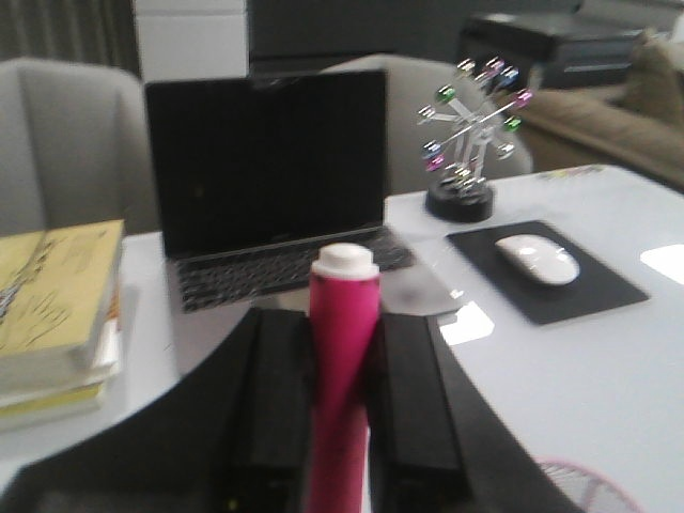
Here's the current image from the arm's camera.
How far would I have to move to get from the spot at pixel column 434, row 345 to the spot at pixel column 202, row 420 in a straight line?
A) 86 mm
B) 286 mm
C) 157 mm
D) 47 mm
D) 47 mm
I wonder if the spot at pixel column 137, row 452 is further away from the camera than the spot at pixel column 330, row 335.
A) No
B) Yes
A) No
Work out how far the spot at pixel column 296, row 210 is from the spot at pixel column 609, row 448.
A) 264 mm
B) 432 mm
B) 432 mm
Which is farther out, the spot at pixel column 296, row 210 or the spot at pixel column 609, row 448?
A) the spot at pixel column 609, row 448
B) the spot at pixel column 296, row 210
B) the spot at pixel column 296, row 210
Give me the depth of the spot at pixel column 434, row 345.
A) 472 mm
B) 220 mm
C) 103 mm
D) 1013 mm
C) 103 mm
